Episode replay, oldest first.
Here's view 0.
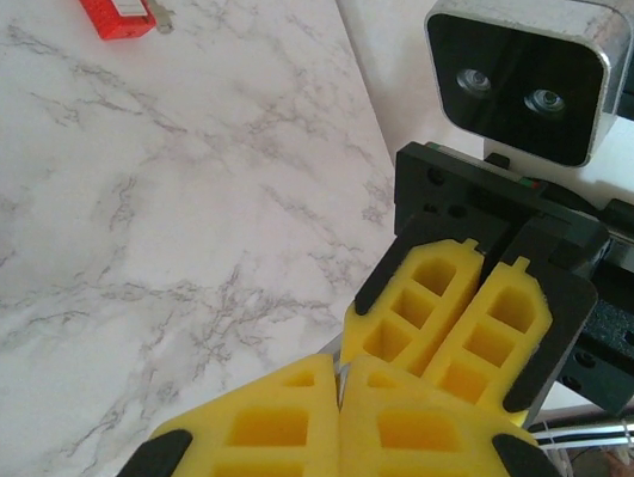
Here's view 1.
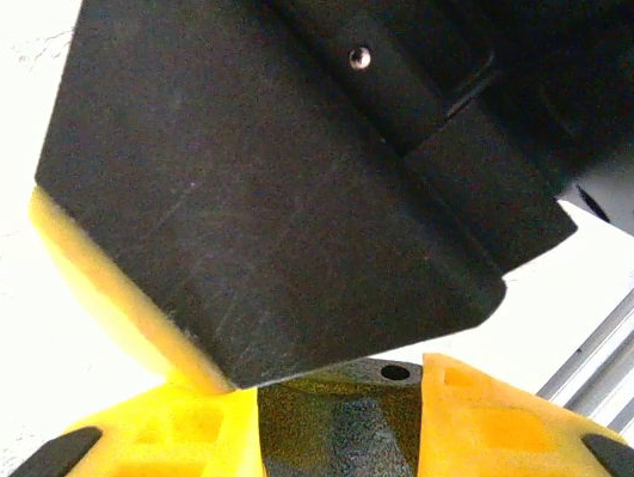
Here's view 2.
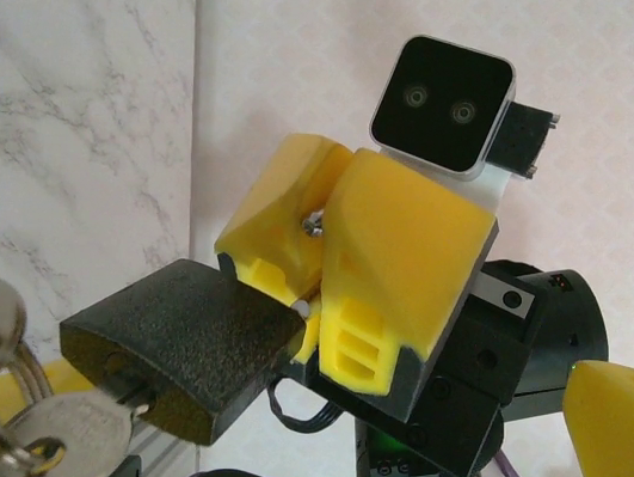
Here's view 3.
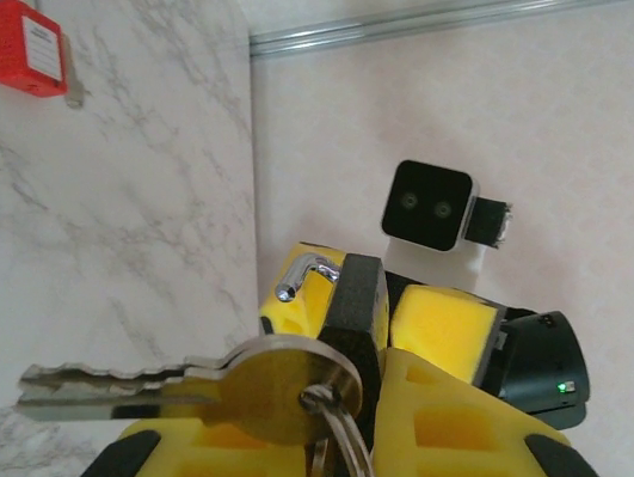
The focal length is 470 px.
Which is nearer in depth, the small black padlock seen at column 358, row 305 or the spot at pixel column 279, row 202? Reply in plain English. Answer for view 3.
The small black padlock seen at column 358, row 305, I think.
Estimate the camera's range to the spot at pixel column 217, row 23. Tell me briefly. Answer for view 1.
Approximately 4.8 centimeters.
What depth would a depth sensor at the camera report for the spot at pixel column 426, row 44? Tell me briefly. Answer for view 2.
Roughly 16.6 centimeters from the viewpoint.
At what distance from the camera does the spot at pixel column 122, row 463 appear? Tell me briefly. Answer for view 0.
24.5 centimeters or so.
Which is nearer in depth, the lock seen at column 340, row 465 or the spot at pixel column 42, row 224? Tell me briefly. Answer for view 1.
The spot at pixel column 42, row 224, I think.
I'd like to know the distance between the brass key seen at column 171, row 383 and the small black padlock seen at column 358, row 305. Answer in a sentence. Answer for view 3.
It's about 3.5 centimeters.
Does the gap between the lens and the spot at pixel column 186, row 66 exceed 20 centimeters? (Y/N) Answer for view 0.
Y
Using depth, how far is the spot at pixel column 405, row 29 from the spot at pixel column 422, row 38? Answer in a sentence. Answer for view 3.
I get 3.5 centimeters.
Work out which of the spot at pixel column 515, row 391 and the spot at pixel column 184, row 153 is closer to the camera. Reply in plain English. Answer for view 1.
The spot at pixel column 184, row 153, by the look of it.
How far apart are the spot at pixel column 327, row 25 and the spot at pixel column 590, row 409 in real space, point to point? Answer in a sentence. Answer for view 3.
The distance is about 77.1 centimeters.
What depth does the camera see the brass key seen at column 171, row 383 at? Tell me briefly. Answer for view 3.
5.4 centimeters or so.
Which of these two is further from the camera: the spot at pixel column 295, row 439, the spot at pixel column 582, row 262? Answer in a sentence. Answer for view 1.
The spot at pixel column 582, row 262 lies farther out.
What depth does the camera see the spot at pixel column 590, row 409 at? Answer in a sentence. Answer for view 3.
It's about 66.1 centimeters away.
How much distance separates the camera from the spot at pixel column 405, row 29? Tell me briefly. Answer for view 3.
Depth: 84.1 centimeters.
